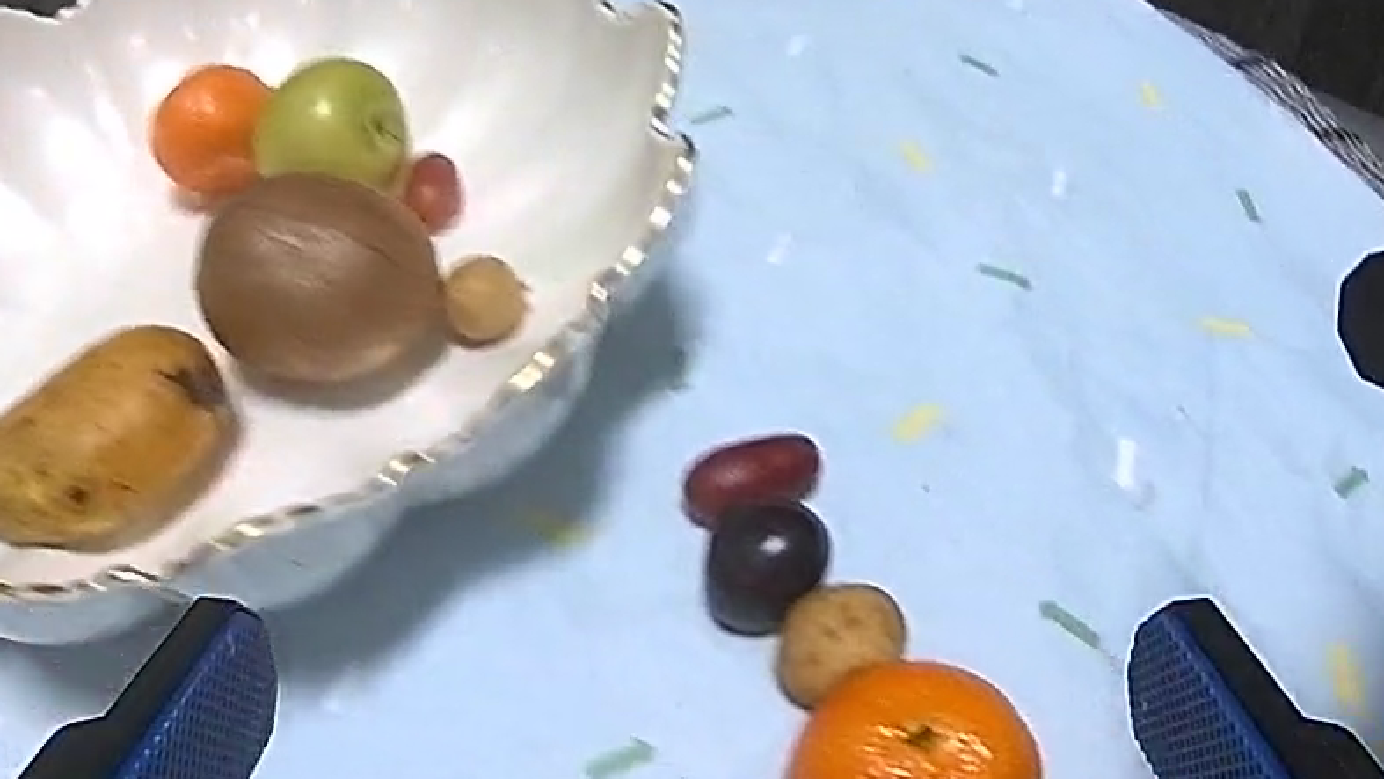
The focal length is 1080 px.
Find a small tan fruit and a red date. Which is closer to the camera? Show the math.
Small tan fruit: at (839, 640), depth ≈ 20.3 cm
Red date: at (751, 477), depth ≈ 24.4 cm
Comparison: 20.3 < 24.4
Closer to the camera: small tan fruit
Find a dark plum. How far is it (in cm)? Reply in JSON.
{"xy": [769, 561], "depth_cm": 22.0}
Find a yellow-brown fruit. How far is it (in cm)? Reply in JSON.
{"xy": [97, 442], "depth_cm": 22.1}
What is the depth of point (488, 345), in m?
0.280
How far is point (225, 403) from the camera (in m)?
0.252
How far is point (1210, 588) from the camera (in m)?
0.225
